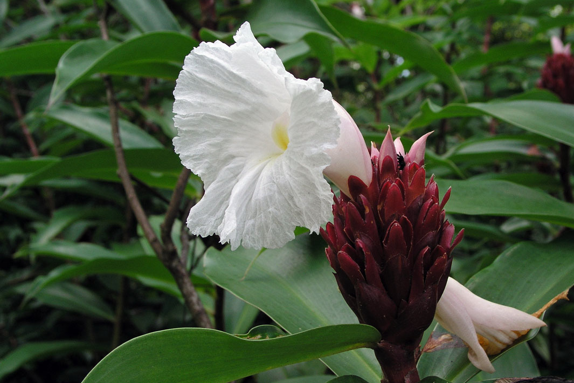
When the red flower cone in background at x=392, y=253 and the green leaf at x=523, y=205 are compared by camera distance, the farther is the green leaf.
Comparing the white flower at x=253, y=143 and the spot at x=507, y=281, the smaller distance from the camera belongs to the white flower at x=253, y=143.
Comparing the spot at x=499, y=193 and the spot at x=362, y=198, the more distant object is the spot at x=499, y=193.
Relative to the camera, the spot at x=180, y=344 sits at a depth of 287 millimeters.
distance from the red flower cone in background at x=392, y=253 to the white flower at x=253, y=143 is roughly 78 millimeters
